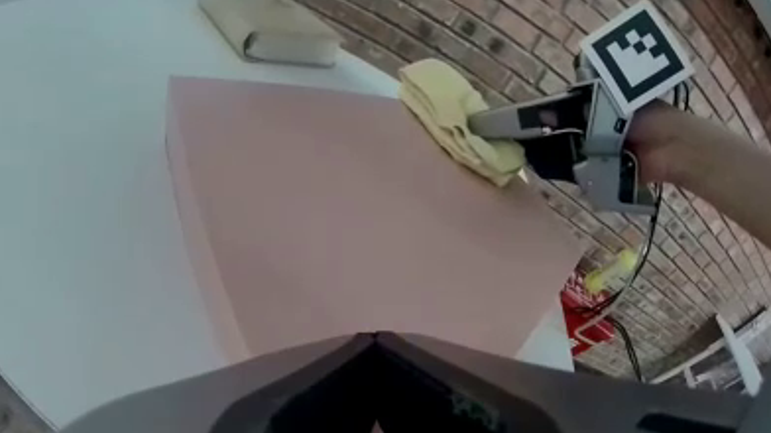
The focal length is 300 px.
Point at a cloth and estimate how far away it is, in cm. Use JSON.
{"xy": [437, 93], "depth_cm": 28.8}
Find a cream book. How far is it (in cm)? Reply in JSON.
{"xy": [262, 24], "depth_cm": 34.0}
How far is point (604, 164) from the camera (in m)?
0.208
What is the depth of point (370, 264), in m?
0.149
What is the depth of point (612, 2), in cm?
50.8
